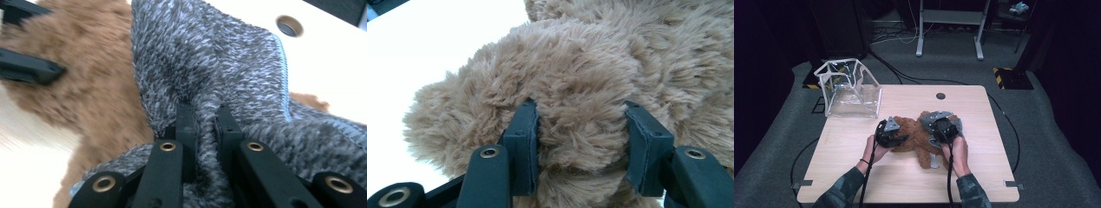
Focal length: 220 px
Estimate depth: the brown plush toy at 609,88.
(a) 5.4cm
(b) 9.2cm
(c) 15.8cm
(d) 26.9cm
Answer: b
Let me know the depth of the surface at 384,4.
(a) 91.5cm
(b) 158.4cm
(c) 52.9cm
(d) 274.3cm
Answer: b
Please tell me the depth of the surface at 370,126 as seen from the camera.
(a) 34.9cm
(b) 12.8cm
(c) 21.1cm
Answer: c
